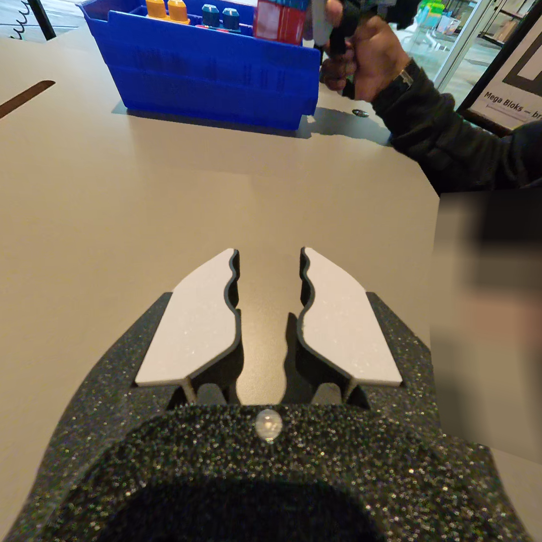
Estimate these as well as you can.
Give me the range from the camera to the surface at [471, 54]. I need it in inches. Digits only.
137.0
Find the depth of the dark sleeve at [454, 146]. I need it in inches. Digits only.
13.7
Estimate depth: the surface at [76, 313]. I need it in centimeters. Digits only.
16.7
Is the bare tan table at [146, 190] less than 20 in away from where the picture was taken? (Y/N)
Y
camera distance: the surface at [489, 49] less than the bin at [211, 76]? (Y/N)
N
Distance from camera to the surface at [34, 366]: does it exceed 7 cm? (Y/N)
Y
